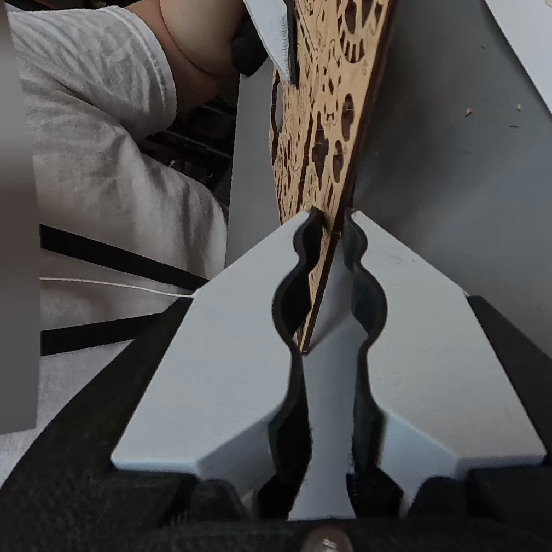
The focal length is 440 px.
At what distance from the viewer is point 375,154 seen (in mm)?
192

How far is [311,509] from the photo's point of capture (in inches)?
7.23

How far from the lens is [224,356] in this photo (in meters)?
0.08

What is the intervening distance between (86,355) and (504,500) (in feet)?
0.96

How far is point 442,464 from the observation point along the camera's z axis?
2.50 inches

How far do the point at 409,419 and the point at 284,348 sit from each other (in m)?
0.03

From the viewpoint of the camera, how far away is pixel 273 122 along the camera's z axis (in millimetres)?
290

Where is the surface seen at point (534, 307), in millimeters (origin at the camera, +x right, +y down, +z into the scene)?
(69, 9, 110)

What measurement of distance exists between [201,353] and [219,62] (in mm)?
427

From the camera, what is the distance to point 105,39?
0.40 meters

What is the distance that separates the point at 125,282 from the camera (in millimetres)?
339

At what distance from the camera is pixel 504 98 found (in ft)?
0.43

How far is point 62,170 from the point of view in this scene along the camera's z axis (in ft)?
1.14

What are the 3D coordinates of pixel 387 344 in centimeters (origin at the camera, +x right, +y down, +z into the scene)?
(2.1, 1.3, 8.2)

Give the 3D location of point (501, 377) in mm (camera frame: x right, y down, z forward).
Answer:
(39, 18, 73)
